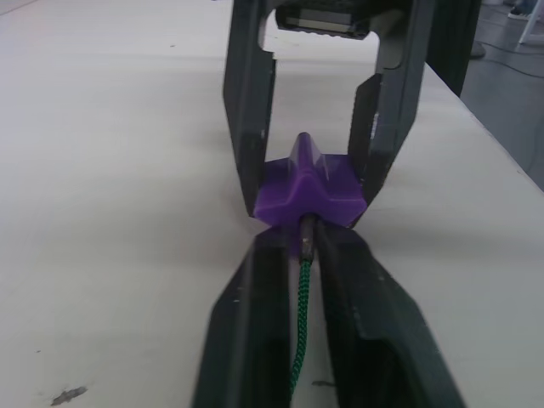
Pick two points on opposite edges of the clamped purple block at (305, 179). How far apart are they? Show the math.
Actual size ≈ 2.9 cm
Endpoints: (263, 181), (355, 178)
Apparent size = √((355 - 263)² + (181 - 178)²) = 92 px
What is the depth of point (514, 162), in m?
0.166
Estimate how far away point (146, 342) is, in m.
0.093
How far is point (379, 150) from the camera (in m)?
0.099
